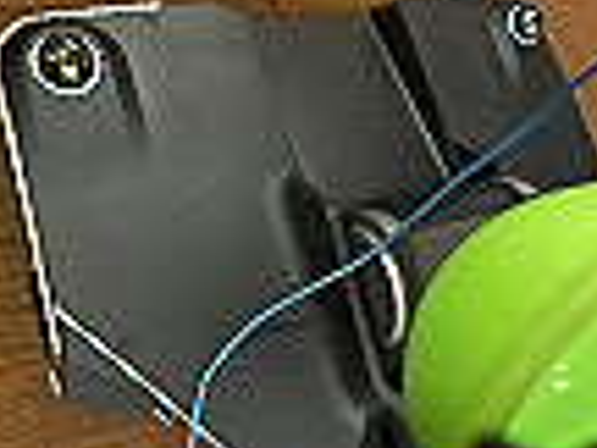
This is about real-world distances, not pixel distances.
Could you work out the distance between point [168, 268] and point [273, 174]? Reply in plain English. ~5.0 inches
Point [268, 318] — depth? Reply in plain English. 16.8 inches or so.
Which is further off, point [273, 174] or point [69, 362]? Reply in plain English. Point [273, 174] sits farther back.
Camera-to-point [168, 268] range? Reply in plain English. The camera is 16.4 inches from point [168, 268].
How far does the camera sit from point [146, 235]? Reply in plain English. The depth is 16.6 inches.
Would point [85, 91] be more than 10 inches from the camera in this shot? yes
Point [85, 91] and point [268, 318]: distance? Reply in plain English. Close to 9.6 inches.
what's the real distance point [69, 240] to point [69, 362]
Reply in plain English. I get 3.7 inches.
